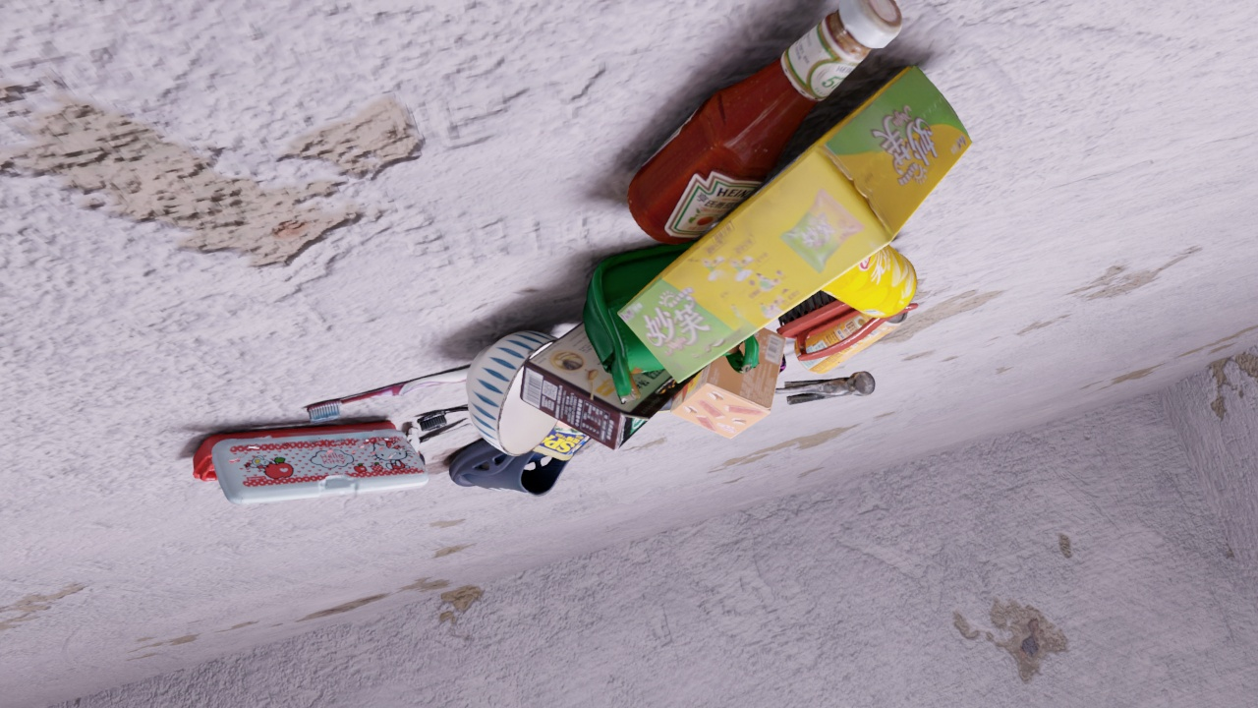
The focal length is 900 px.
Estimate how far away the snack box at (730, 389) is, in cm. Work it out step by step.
Edges: (672, 413), (784, 340)
Real size across the view: about 14.3 cm
Size in the image = sqrt((784 - 672)^2 + (413 - 340)^2) = 134 px
Depth = focal length * real size / size in the image = 900 * 14.3 / 134 = 96.0 cm
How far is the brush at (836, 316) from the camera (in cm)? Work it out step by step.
Edges: (798, 359), (912, 302)
Real size across the view: about 13.4 cm
Size in the image = sqrt((912 - 798)^2 + (359 - 302)^2) = 127 px
Depth = focal length * real size / size in the image = 900 * 13.4 / 127 = 95.0 cm
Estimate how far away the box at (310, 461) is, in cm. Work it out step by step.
Edges: (192, 474), (419, 452)
Real size across the view: about 22.9 cm
Size in the image = sqrt((419 - 192)^2 + (474 - 452)^2) = 228 px
Depth = focal length * real size / size in the image = 900 * 22.9 / 228 = 90.4 cm
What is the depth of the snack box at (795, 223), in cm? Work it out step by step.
Edges: (654, 356), (951, 106)
Real size across the view: about 26.1 cm
Size in the image = sqrt((951 - 654)^2 + (356 - 106)^2) = 388 px
Depth = focal length * real size / size in the image = 900 * 26.1 / 388 = 60.5 cm
